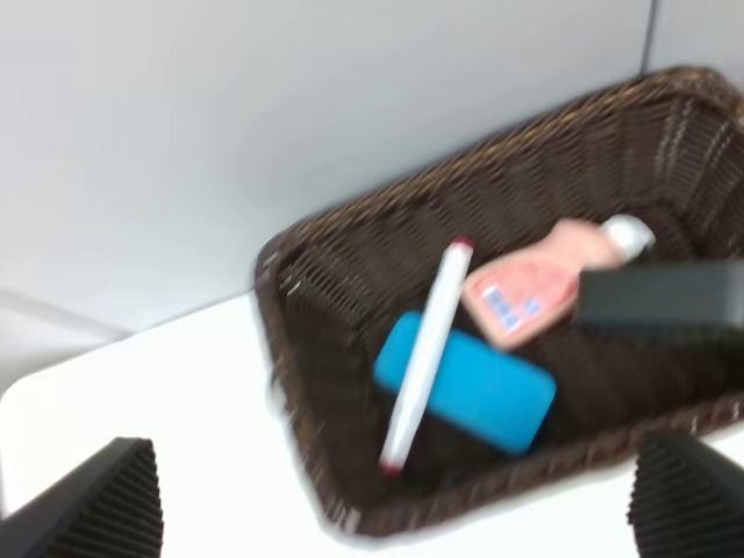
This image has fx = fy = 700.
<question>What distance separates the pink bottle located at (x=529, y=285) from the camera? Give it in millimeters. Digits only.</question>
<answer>430</answer>
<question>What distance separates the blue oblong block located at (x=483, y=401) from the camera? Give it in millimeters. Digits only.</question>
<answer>429</answer>
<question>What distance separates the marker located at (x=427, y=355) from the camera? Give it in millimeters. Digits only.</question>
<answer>424</answer>
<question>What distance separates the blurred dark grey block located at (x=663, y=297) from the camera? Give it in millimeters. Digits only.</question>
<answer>357</answer>
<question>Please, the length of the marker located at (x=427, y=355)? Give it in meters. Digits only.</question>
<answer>0.148</answer>
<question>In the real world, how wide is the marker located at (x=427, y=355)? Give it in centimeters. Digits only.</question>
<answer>1.9</answer>
